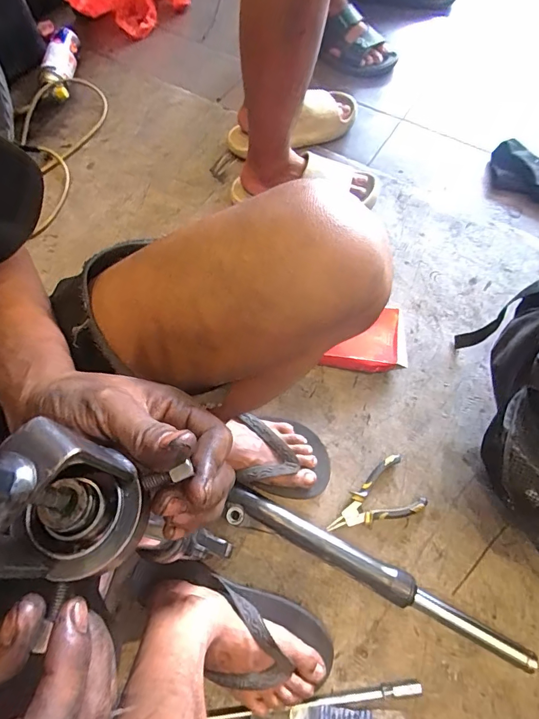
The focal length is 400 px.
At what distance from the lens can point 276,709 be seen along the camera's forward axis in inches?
19.36

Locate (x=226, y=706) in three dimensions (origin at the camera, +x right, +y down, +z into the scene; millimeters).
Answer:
(-55, 438, 505)

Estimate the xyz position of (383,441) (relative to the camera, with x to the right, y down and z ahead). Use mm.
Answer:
(177, 128, 625)

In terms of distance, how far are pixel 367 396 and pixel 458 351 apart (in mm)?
173

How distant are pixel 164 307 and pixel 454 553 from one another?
54.1 centimetres

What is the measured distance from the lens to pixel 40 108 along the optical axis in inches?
38.62

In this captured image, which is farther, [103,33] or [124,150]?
[103,33]

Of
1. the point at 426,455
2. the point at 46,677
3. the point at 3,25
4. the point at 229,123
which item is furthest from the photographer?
the point at 3,25

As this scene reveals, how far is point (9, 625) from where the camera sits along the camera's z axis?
0.147m

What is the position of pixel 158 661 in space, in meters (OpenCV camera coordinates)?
(-0.099, 0.270, 0.358)

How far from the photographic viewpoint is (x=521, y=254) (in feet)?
2.391

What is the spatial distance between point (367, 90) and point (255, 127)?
333 millimetres

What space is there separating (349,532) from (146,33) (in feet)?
4.512

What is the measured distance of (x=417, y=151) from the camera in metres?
0.932

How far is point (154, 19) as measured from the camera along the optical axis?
114.2 centimetres

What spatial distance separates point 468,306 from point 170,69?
995 mm

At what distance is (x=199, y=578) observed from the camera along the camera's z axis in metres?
0.541

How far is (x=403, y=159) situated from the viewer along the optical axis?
0.961 meters

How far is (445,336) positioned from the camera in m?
0.682

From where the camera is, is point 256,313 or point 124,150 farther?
point 124,150

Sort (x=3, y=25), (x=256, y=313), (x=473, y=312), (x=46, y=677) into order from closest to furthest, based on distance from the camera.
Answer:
1. (x=46, y=677)
2. (x=256, y=313)
3. (x=473, y=312)
4. (x=3, y=25)

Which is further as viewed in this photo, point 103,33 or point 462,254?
point 103,33

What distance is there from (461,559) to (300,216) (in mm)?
554
